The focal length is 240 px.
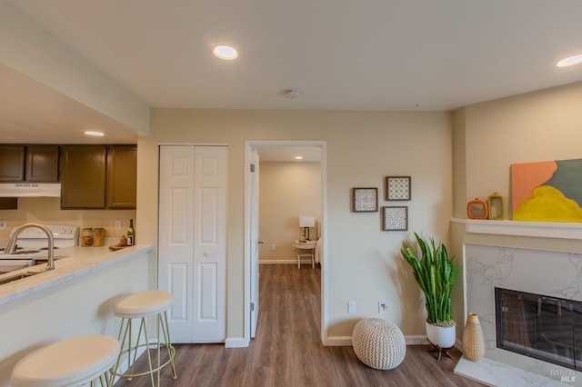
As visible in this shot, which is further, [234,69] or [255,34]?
[234,69]

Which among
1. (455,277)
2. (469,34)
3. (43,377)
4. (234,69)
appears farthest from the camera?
(455,277)

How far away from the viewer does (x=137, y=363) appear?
2223mm

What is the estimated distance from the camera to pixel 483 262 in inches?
92.4

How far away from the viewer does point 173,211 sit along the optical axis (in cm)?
255

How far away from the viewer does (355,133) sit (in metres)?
2.64

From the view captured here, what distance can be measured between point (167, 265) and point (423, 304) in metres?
2.72

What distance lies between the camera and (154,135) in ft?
8.35

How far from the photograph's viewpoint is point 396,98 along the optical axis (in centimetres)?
233

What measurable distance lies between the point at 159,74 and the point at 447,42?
6.57 ft

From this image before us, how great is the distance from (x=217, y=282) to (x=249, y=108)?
1.85 metres

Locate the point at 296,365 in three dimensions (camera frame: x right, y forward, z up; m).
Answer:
(0.05, 2.23, -1.57)

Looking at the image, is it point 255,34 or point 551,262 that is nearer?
point 255,34

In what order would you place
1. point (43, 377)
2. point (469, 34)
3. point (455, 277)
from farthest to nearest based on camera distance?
point (455, 277)
point (469, 34)
point (43, 377)

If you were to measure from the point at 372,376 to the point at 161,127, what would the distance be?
3.08 meters

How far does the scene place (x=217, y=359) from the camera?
230 centimetres

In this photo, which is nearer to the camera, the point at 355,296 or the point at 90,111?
the point at 90,111

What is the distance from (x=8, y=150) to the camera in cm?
290

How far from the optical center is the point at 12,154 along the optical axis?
2898 mm

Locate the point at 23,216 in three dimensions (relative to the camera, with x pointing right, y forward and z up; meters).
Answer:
(-3.47, 3.17, -0.30)

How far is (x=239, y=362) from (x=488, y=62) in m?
3.16

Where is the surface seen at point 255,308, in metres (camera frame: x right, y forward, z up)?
(-0.41, 2.83, -1.33)

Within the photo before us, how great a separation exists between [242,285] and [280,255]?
3363 mm
